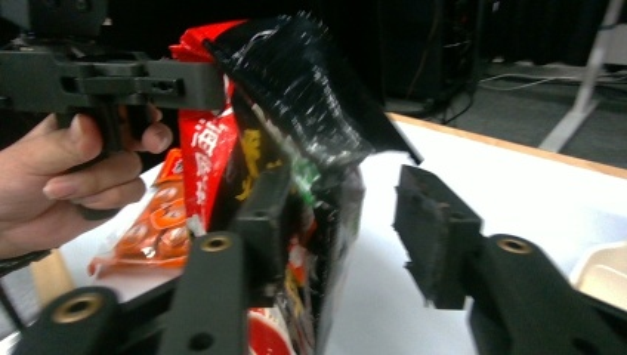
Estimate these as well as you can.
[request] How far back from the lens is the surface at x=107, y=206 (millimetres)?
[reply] The surface at x=107, y=206 sits about 218 mm away.
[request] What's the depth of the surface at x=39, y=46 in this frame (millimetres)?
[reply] 180 mm, roughly.
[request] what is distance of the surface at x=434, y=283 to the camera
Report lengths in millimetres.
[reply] About 78 mm.
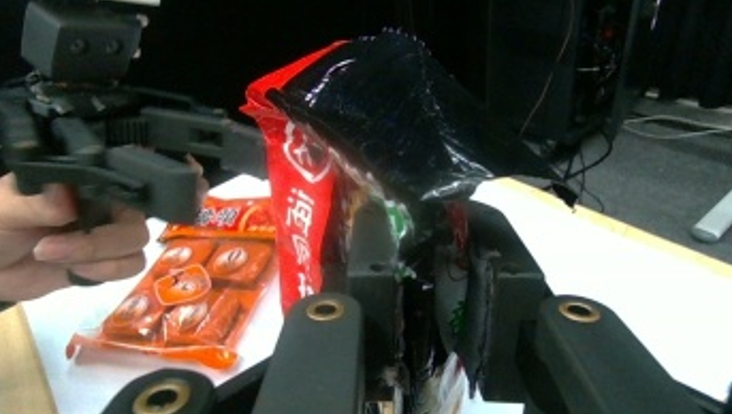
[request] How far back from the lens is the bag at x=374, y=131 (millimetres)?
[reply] The bag at x=374, y=131 sits about 96 mm away.
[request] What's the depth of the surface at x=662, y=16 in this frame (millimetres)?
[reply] 1827 mm, roughly.
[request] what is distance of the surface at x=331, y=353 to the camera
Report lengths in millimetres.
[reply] About 61 mm.
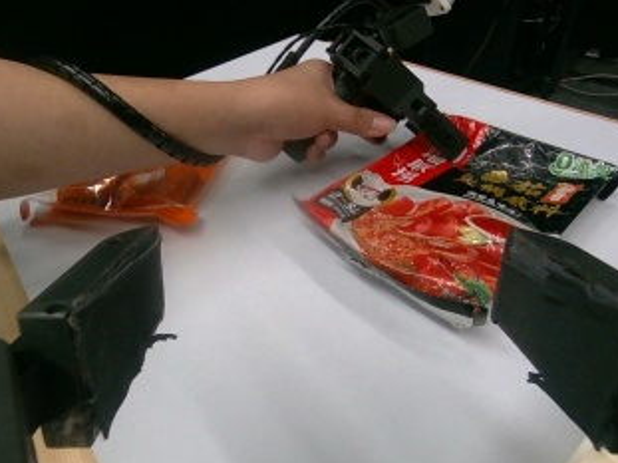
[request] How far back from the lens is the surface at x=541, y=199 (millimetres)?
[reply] The surface at x=541, y=199 sits about 317 mm away.
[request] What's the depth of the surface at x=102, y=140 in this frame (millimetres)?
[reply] 274 mm, roughly.
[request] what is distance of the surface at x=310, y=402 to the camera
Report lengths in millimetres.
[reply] About 236 mm.
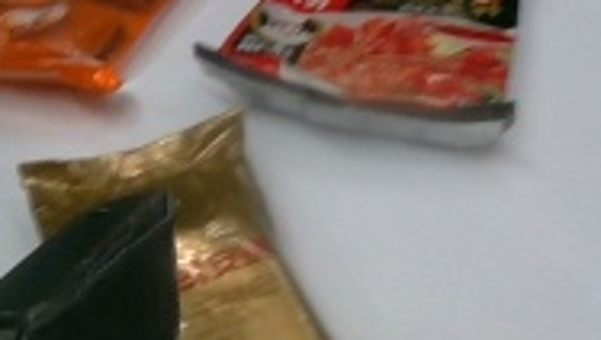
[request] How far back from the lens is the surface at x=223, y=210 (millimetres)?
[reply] The surface at x=223, y=210 sits about 262 mm away.
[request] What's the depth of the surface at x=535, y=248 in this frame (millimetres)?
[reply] 287 mm, roughly.
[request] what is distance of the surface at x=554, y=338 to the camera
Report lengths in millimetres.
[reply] About 251 mm.
